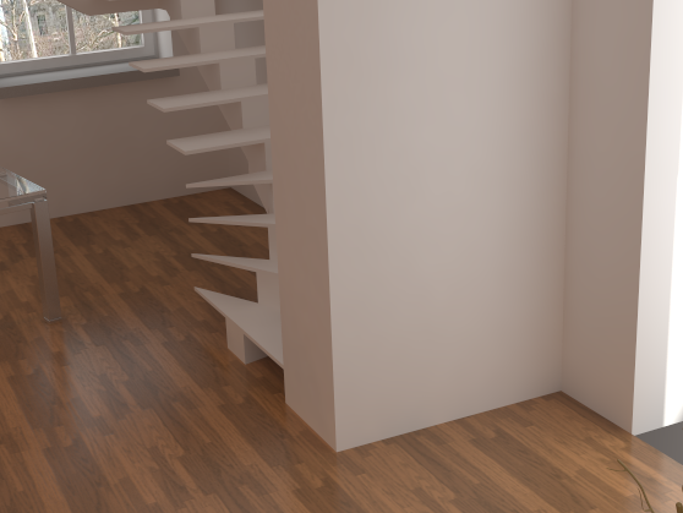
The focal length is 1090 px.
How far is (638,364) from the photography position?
4488 mm

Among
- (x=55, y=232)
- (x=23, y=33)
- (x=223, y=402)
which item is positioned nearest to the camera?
(x=223, y=402)

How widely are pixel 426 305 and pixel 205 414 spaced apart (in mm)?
1127

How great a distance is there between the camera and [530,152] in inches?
178

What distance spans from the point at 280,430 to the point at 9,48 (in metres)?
5.85

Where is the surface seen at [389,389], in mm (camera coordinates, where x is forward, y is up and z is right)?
(4525, -548, 195)

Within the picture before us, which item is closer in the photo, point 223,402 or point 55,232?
point 223,402

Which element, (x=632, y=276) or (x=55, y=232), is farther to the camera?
(x=55, y=232)

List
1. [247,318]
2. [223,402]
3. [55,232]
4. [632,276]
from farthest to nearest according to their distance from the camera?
1. [55,232]
2. [247,318]
3. [223,402]
4. [632,276]

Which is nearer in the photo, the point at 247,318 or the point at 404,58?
the point at 404,58

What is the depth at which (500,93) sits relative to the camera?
4.35 m

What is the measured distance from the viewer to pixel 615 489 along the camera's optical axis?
13.8 feet

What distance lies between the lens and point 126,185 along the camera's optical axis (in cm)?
789

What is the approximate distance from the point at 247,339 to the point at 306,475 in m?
1.10

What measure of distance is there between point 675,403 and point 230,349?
6.86 feet

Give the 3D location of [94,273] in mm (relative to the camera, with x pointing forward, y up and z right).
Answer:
(6573, -107, -1514)

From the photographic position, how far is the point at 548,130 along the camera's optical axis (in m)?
4.52

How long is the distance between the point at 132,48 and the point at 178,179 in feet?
3.39

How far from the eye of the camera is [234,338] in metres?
5.37

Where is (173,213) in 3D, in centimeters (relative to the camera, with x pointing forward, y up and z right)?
(769, 31, -120)

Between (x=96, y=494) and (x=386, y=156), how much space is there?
1736mm

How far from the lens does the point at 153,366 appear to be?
5299mm

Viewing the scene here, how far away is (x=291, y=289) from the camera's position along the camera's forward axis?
4.60m
